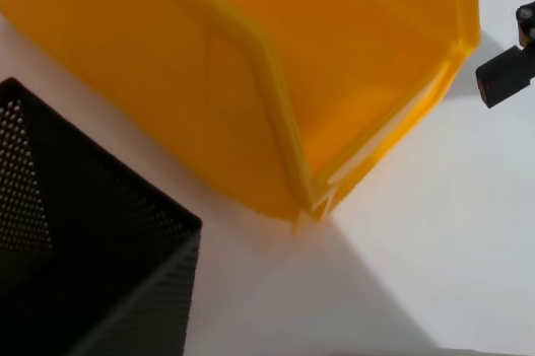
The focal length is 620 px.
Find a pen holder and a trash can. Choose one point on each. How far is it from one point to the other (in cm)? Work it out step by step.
Pen holder: at (82, 273), depth ~ 24.8 cm
Trash can: at (255, 60), depth ~ 19.5 cm
Gap in the image plane ~ 10.6 cm
Depth gap = 24.8 - 19.5 = 5.3 cm
Distance = sqrt(gap in the image plane**2 + depth gap**2) = sqrt(10.6**2 + 5.3**2) = 11.9 cm
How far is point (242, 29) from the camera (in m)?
0.190
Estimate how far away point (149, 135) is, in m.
0.304
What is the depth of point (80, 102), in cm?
31.0
